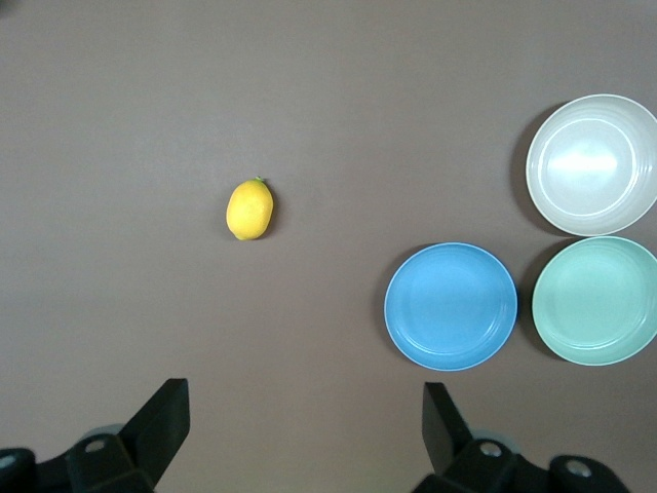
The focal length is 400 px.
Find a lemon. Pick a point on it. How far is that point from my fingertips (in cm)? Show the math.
Where the fingertips would meet: at (306, 401), depth ≈ 16.4 cm
Lemon: at (249, 210), depth ≈ 55.1 cm
Forward = object depth − fingertip depth = 55.1 − 16.4 = 38.7 cm
Right of the fingertips ≈ -10.3 cm
Down from the fingertips ≈ -11.9 cm
Total distance = √(forward² + right² + down²) = √(38.7² + (-10.3)² + (-11.9)²) = 41.8 cm
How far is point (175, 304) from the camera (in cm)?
63.4
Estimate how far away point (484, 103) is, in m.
0.575
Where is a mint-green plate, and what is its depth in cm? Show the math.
Pixel: (593, 303)
Edges: (594, 237), (594, 365)
Size in the image = 365 − 237 = 128 px
Physical size ≈ 19.5 cm
Distance from the camera = focal length × physical size / size in the image = 400 × 19.5 / 128 = 60.9 cm
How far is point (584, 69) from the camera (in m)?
0.563
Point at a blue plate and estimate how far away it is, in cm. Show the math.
Pixel: (450, 310)
Edges: (385, 306), (516, 306)
Size in the image = 516 − 385 = 131 px
Physical size ≈ 19.5 cm
Distance from the camera = focal length × physical size / size in the image = 400 × 19.5 / 131 = 59.5 cm
